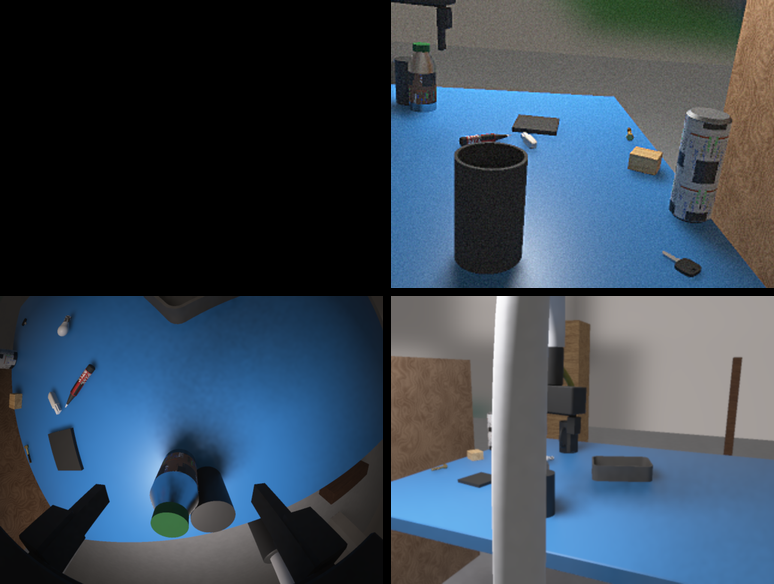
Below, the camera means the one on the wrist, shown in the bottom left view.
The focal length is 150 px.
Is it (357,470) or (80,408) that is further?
(357,470)

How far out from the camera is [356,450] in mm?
219

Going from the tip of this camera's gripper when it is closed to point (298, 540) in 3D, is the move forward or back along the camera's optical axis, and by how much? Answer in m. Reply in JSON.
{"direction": "back", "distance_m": 0.055}

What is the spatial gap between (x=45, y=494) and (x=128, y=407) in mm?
367

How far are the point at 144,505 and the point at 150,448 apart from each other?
11.0cm

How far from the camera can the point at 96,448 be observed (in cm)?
21.4

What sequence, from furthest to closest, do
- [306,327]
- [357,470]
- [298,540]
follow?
[357,470]
[306,327]
[298,540]

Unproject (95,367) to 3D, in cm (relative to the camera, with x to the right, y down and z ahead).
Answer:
(-15.0, -11.4, 18.1)

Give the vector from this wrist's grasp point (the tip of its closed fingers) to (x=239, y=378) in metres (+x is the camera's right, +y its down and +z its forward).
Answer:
(0.076, -0.125, 0.093)

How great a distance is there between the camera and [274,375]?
0.186m

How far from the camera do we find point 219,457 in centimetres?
21.7

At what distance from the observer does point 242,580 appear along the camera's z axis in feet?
4.488

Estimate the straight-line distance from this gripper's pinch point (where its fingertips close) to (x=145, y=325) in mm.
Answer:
225

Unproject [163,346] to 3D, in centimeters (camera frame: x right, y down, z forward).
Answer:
(-4.0, -13.0, 17.7)

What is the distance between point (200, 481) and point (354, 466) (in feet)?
5.917

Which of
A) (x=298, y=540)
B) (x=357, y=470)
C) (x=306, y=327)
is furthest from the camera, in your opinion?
(x=357, y=470)

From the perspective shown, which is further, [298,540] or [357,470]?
[357,470]

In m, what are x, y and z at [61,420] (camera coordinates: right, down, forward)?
(-0.242, -0.035, 0.201)

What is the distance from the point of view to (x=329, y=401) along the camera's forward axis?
0.634ft

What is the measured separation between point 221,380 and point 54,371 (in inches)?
11.96

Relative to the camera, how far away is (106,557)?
1220 mm

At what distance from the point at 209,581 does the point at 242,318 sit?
236.1 cm

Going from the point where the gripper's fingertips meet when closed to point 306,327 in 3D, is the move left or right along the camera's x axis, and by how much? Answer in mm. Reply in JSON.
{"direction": "right", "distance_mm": 220}

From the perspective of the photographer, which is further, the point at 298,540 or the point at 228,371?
the point at 228,371

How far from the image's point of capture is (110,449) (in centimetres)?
21.4

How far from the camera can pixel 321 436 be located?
0.689ft

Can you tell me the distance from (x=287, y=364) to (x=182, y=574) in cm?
202.4
